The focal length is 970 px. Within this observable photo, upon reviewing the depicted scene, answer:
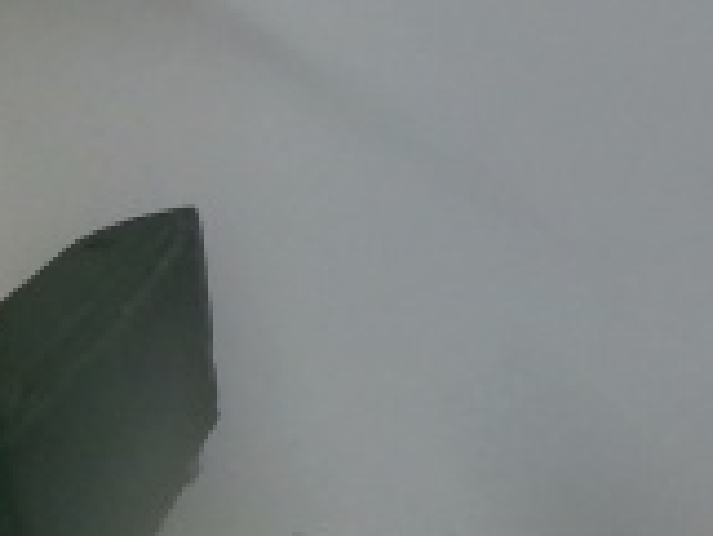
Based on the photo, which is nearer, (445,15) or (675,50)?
(675,50)

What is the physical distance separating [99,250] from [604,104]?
0.18 meters

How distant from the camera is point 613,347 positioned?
18.9 centimetres

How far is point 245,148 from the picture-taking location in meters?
0.26

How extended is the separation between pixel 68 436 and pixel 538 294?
0.467 feet

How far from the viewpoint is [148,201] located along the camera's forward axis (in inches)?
10.10

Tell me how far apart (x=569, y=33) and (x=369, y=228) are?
9.1cm

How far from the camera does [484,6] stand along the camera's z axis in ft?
0.95

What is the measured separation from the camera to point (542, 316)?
19.9cm

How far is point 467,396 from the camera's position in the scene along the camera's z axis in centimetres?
19.0

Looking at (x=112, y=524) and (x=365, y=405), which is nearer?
(x=112, y=524)

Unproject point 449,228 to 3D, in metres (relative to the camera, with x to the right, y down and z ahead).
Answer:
(0.022, -0.009, 0.224)

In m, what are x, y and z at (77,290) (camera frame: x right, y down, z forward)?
(-0.023, 0.002, 0.085)

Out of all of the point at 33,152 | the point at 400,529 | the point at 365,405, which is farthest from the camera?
the point at 33,152

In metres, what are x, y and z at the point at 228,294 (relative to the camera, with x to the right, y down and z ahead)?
(-0.028, 0.006, 0.227)

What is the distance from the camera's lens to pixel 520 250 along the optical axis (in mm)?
214

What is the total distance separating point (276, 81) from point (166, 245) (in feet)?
0.66

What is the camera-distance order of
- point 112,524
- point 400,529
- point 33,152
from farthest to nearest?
point 33,152 → point 400,529 → point 112,524

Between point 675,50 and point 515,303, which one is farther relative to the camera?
point 675,50

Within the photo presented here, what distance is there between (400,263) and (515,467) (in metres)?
0.06

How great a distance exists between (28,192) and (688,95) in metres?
0.18

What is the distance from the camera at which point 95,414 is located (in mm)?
78

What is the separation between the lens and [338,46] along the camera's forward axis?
0.29 metres
